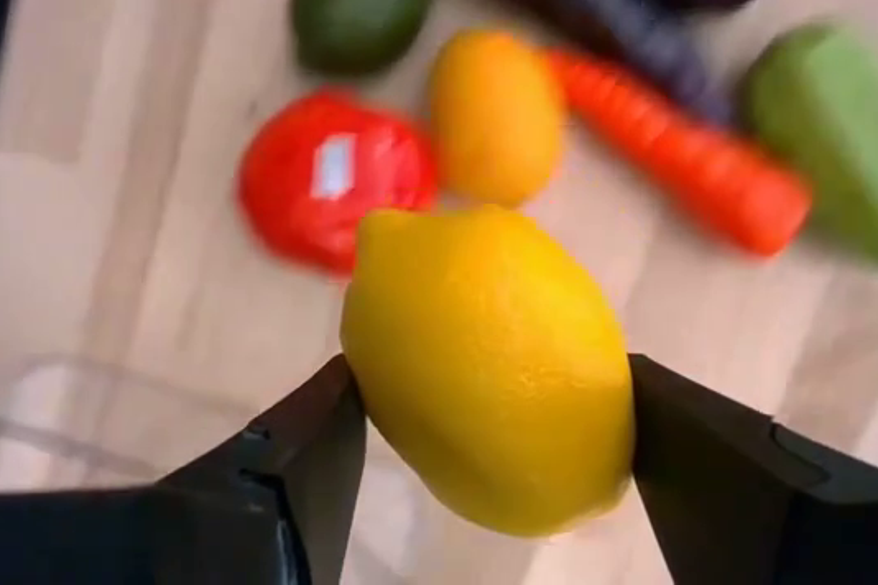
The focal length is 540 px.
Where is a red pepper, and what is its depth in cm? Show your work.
Pixel: (336, 165)
Edges: (259, 238), (401, 120)
Size in the image = sqrt((401 - 259)^2 + (238 - 120)^2) = 185 px
True size ≈ 6.9 cm
Distance from the camera = focal length * true size / size in the image = 540 * 6.9 / 185 = 20.1 cm
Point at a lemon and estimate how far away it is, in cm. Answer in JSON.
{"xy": [485, 349], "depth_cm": 8.3}
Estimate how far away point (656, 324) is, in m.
0.268
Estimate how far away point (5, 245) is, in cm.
26.3
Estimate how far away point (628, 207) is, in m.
0.260
